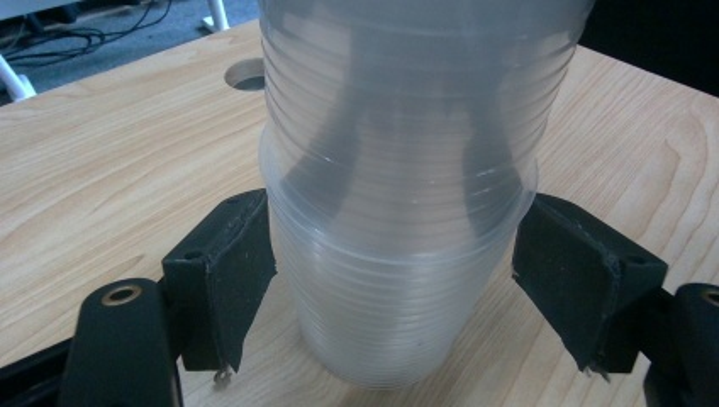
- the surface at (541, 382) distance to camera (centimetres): 15.1
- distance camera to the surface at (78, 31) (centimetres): 156.4
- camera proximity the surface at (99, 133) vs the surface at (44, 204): surface at (44, 204)
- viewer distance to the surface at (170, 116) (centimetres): 26.0
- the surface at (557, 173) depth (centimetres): 23.0
